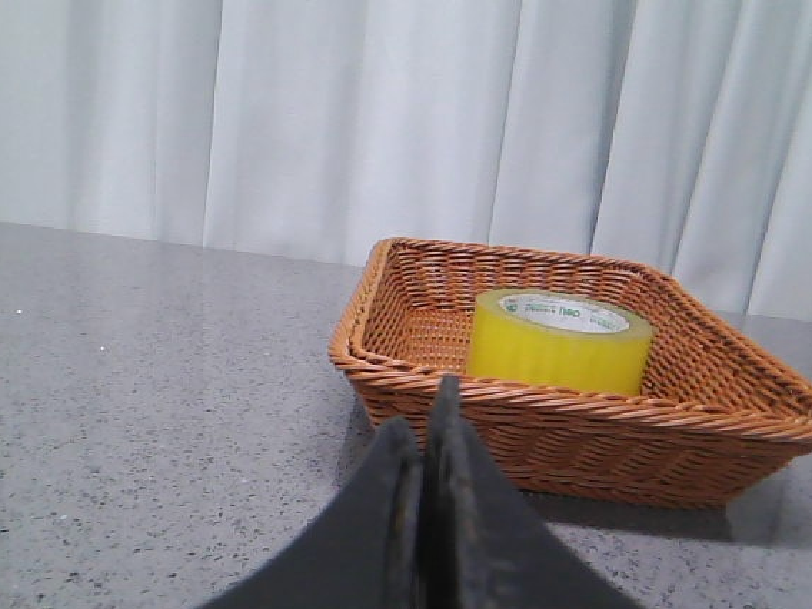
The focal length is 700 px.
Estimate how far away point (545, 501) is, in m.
0.342
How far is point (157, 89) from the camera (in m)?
0.736
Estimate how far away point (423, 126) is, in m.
0.746
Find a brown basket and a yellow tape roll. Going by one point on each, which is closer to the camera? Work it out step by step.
Brown basket: pixel (722, 413), depth ≈ 30.7 cm
Yellow tape roll: pixel (535, 336), depth ≈ 39.8 cm
Comparison: 30.7 < 39.8
Closer to the camera: brown basket
